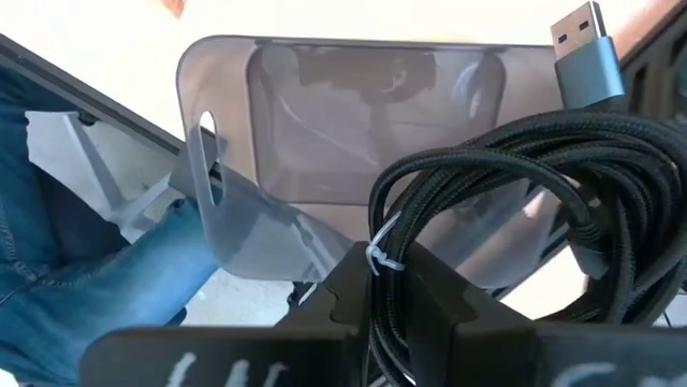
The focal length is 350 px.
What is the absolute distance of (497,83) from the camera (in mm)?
236

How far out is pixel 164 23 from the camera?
0.741 feet

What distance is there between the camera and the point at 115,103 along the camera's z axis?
25.3 cm

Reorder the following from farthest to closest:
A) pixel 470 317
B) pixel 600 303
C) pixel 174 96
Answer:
1. pixel 174 96
2. pixel 600 303
3. pixel 470 317

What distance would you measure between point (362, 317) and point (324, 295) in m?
0.01

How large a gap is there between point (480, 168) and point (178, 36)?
22.6 cm

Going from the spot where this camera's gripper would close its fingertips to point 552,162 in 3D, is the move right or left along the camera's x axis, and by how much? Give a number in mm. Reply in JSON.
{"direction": "right", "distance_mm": 40}

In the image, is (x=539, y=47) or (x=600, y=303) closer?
(x=600, y=303)

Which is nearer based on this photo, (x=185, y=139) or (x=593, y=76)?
(x=593, y=76)

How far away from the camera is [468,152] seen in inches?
3.17

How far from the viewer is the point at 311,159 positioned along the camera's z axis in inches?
10.57

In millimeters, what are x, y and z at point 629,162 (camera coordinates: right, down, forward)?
(68, -8, 81)

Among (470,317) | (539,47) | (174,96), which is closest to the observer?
(470,317)

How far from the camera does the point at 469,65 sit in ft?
0.76

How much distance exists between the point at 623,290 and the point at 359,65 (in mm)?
197

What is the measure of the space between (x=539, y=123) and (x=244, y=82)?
0.21 m

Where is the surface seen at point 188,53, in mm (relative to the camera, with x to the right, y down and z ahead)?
(-104, -96, 232)

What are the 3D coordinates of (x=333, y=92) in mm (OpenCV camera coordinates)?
(-7, -72, 244)

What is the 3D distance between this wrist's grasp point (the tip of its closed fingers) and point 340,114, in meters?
0.16

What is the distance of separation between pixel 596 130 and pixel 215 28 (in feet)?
0.74

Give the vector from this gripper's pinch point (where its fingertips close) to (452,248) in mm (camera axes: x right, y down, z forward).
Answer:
(75, 23, 163)

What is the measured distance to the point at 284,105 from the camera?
24.9cm

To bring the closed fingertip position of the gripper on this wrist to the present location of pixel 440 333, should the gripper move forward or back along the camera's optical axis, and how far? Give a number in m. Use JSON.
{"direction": "back", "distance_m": 0.047}

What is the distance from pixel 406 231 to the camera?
0.291ft

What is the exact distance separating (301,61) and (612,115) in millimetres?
194

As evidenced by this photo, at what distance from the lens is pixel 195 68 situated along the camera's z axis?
0.24m
